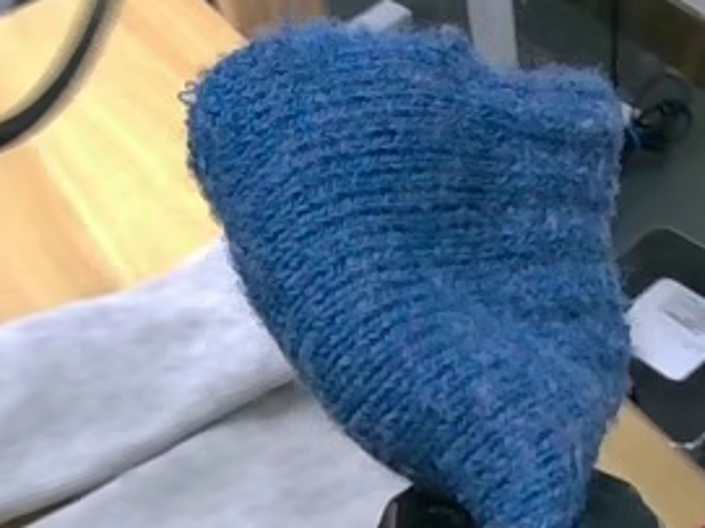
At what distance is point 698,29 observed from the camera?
1.299m

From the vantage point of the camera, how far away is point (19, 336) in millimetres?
345

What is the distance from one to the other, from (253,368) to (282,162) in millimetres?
232

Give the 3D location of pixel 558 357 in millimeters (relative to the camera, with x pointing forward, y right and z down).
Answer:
(93, 19, 9)

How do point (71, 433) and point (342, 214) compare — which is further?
point (71, 433)

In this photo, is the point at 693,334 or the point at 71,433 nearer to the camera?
the point at 71,433

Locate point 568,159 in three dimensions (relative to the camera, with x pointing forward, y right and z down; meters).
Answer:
(0.106, 0.023, -0.011)

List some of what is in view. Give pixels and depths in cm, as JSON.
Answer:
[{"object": "blue sock", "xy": [430, 261], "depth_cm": 9.2}]

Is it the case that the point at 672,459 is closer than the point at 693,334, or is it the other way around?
the point at 672,459

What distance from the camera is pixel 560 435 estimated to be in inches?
3.23

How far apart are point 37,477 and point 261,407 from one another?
7.0cm

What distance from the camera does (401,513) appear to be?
0.080m

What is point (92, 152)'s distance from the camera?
43.7cm

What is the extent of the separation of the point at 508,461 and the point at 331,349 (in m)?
0.019

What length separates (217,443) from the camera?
30.4cm

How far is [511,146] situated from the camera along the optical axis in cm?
10.2

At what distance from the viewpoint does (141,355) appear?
0.335 metres
